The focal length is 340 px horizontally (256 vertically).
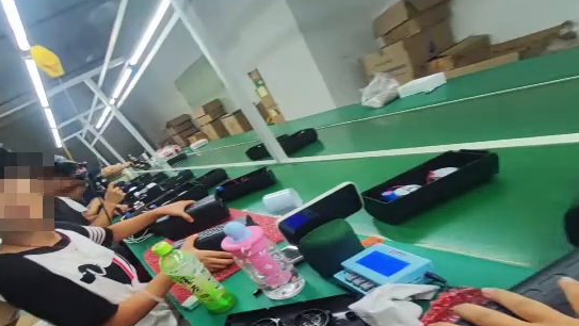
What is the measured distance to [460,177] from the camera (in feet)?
2.36

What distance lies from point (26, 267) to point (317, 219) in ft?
1.94

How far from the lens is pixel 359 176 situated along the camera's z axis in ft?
4.29

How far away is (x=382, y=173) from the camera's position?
4.244ft

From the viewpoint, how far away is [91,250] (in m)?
0.71

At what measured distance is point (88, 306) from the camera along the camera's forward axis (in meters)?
0.55

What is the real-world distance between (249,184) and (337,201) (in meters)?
0.69

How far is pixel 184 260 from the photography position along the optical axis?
0.52 metres

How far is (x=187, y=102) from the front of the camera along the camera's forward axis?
7856 millimetres

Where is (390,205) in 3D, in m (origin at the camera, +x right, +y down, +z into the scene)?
(0.195, 0.113, 0.709)

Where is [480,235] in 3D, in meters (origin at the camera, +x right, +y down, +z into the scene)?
(0.361, 0.186, 0.696)

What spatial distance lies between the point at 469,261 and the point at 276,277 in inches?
11.36

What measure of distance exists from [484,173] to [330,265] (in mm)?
378

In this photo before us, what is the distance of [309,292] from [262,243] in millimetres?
150

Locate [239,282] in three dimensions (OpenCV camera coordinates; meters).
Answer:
(-0.097, 0.314, 0.635)

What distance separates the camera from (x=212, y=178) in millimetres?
1743

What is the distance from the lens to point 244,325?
0.47m
